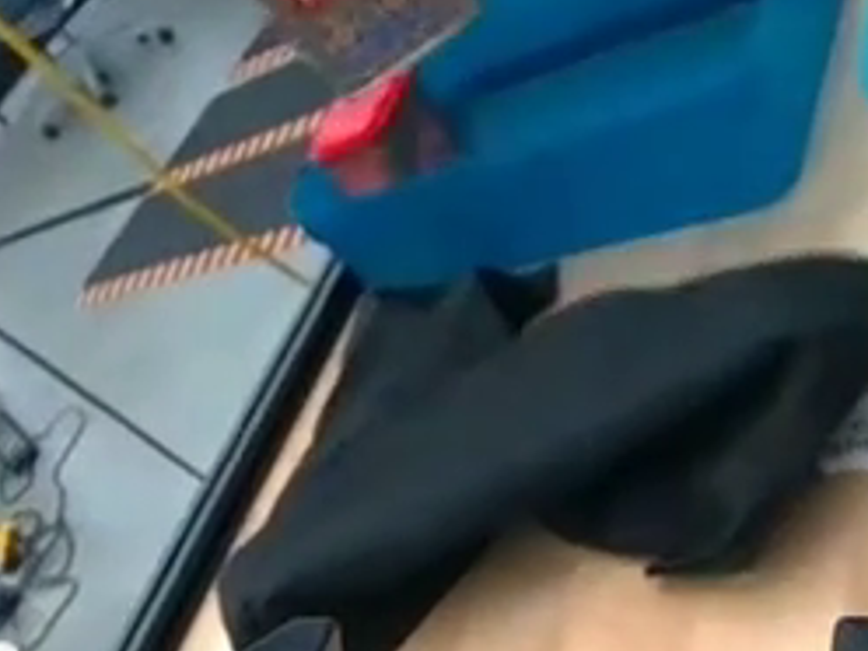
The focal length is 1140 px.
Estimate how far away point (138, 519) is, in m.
2.422
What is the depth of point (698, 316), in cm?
38.9
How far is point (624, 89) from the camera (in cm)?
59.6
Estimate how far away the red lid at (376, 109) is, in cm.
55.5
